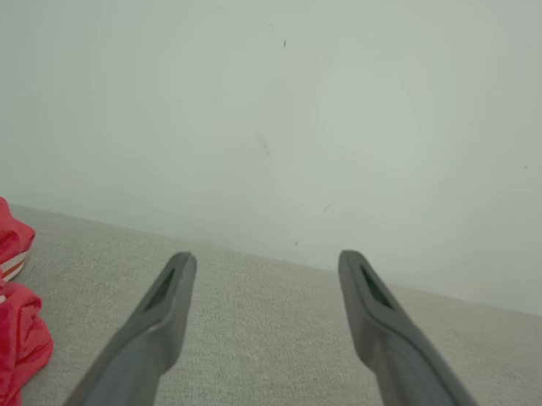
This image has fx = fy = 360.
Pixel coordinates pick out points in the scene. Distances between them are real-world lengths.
What distance separates the spot at (x=253, y=149) from the spot at (x=451, y=349)?
Answer:
412 mm
Could you estimate how far the spot at (x=259, y=8) is from the camera?
Answer:
539 mm
How far is the spot at (x=451, y=349) from where the picture was taken?
Answer:
372 mm
Any idea how far the spot at (x=182, y=391) is from the spot at (x=259, y=8)?
Answer:
519 mm
For my depth test, please say which of the spot at (x=253, y=149) and the spot at (x=268, y=273) is the farther object.
Answer:
the spot at (x=253, y=149)
What depth does the camera see the spot at (x=193, y=143) at?
Answer:
603 mm
